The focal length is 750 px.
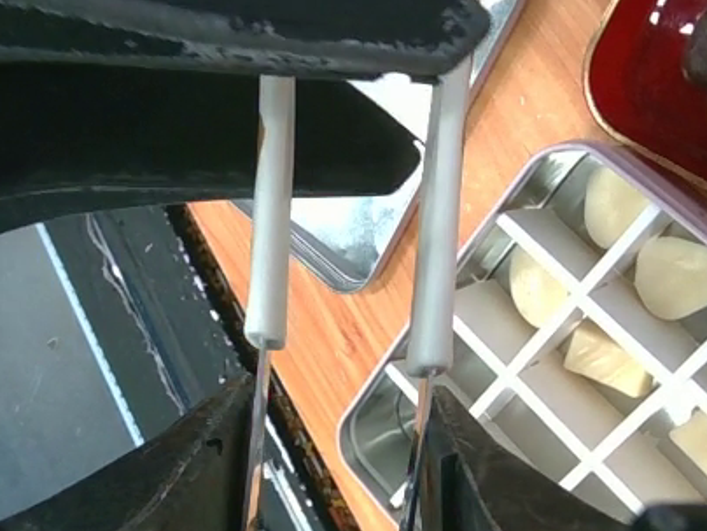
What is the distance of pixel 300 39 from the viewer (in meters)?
0.102

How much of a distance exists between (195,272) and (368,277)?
14.0 centimetres

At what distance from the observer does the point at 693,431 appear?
0.926ft

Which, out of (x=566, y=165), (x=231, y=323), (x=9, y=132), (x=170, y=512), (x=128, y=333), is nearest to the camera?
(x=170, y=512)

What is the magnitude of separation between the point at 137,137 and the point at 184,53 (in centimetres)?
4.8

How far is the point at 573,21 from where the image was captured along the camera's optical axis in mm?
323

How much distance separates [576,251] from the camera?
11.64 inches

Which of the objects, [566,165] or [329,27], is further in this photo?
[566,165]

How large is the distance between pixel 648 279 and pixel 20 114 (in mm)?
230

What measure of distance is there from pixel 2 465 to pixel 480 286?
1.665 ft

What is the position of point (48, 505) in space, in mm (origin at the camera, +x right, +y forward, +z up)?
(-36, 88, -28)

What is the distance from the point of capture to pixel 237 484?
124mm

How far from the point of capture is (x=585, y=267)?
11.39 inches

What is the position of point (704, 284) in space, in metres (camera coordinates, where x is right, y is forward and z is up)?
(0.131, 0.277, -0.007)

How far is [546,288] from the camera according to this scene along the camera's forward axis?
31.3 cm

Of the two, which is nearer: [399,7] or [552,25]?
[399,7]

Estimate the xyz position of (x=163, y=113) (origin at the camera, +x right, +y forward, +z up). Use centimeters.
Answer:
(-3.7, 15.0, 3.0)

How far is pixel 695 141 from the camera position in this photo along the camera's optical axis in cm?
29.3

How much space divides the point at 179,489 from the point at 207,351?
0.397m

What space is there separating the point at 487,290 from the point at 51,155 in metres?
0.227

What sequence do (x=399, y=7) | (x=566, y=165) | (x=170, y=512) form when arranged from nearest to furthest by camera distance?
(x=170, y=512), (x=399, y=7), (x=566, y=165)

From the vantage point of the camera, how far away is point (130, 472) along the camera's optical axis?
95 mm

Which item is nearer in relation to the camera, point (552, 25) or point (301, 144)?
point (301, 144)
